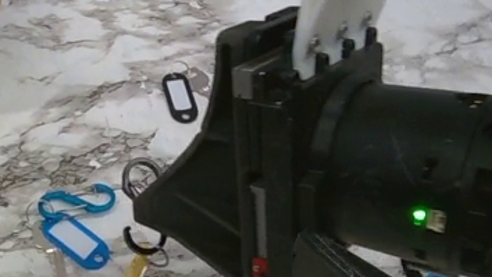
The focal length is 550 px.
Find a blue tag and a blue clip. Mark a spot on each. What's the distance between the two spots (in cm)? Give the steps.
Blue tag: pixel (63, 233), depth ≈ 35.0 cm
Blue clip: pixel (100, 188), depth ≈ 37.2 cm
Difference in the image plane ≈ 3.5 cm
Depth difference = 37.2 - 35.0 = 2.2 cm
Total distance = sqrt(difference in the image plane^2 + depth difference^2) = sqrt(3.5^2 + 2.2^2) = 4.1 cm
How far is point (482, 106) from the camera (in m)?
0.156
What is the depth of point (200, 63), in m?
0.462
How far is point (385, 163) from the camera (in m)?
0.162
